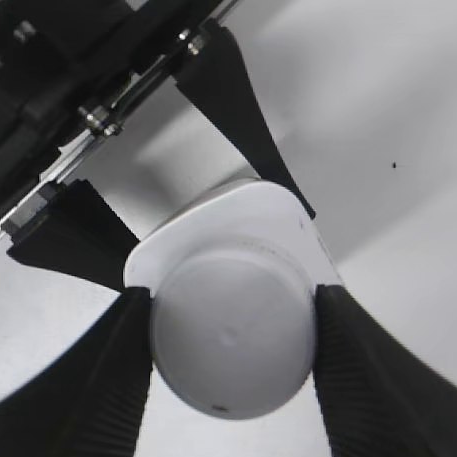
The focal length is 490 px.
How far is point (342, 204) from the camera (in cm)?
23.6
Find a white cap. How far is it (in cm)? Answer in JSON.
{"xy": [232, 334], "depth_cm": 10.5}
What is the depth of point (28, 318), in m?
0.250
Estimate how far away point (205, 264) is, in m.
0.107
